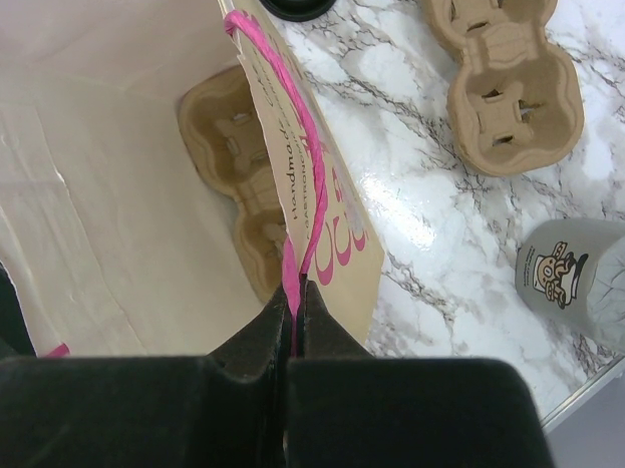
(1) From the surface at <354, 11>, how far is the surface at <149, 198>? Give it in centimetres. Leave out the unit.
Solution: 27.2
(2) How far back from the lens is the surface at <316, 85>? Give it in centimetres. Leave out the unit.
Solution: 39.6
(3) Estimate the camera's range to the surface at <183, 447>. Give it in centimetres. Leave out the unit.
Solution: 3.2
